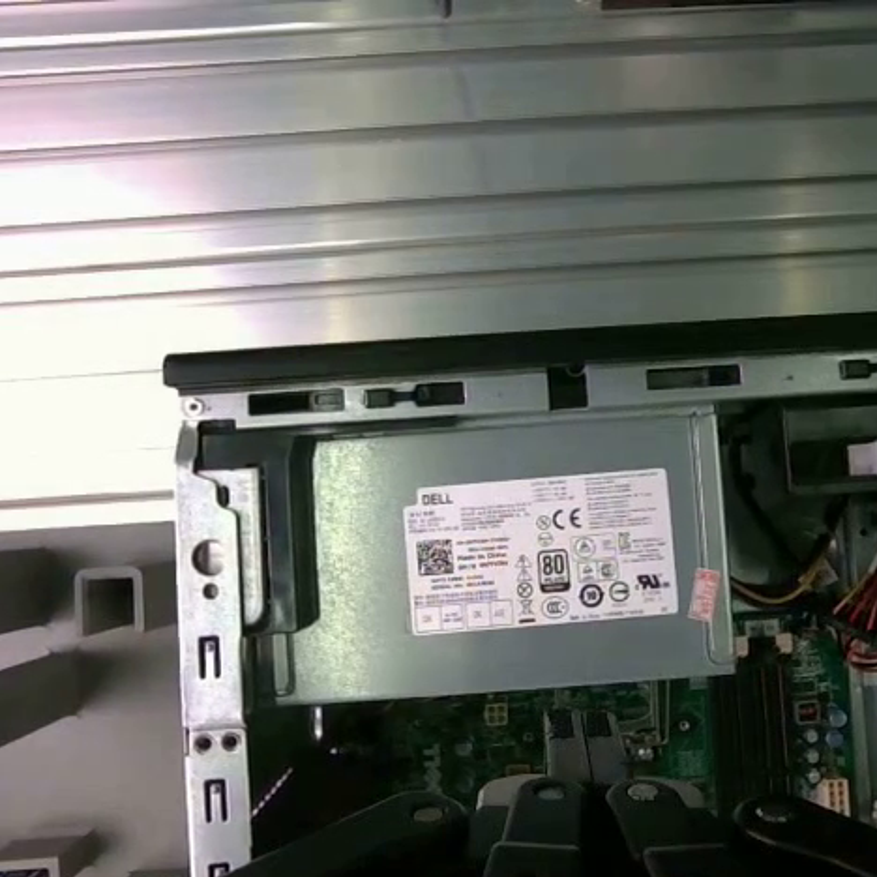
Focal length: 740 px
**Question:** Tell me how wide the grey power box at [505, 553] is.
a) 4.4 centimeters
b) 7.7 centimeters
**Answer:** b) 7.7 centimeters

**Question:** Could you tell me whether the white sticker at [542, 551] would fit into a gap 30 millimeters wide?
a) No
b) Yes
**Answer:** a) No

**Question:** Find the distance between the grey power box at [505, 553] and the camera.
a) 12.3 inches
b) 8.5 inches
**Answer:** b) 8.5 inches

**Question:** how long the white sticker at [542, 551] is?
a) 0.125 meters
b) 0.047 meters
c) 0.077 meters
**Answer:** c) 0.077 meters

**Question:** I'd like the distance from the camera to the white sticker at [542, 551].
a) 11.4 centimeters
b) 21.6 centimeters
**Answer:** b) 21.6 centimeters

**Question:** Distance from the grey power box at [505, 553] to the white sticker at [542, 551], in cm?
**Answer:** 1.1 centimeters.

